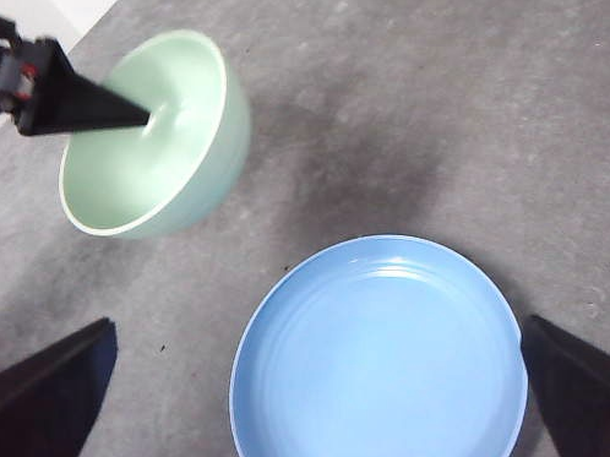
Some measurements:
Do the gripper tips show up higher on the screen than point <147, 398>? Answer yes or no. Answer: Yes.
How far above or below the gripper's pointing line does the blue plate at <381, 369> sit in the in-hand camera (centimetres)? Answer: Roughly 17.2 centimetres down.
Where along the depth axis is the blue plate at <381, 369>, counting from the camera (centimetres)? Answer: Its depth is about 37.8 centimetres.
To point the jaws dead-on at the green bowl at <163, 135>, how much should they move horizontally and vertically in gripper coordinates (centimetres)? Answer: Go 11.4 centimetres left and 3.0 centimetres down.
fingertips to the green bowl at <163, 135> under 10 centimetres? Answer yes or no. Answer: no
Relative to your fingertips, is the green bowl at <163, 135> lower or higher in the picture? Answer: The green bowl at <163, 135> is higher in the picture.
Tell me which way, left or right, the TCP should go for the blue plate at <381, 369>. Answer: Hmm, right.
